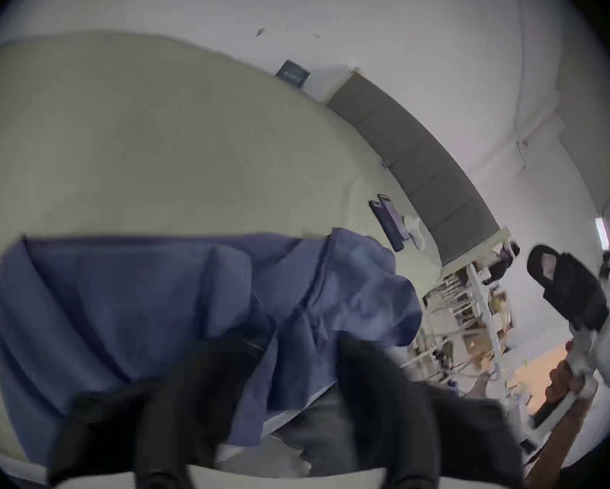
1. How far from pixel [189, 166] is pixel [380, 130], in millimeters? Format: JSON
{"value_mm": 971}
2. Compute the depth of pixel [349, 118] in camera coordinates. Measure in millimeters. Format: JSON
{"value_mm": 992}
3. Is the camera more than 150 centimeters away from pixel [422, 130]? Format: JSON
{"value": false}
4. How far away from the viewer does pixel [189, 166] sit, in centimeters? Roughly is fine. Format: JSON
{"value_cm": 19}
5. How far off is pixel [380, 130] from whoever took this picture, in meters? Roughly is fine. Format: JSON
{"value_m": 0.88}
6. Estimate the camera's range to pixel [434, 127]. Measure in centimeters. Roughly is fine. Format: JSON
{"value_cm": 159}
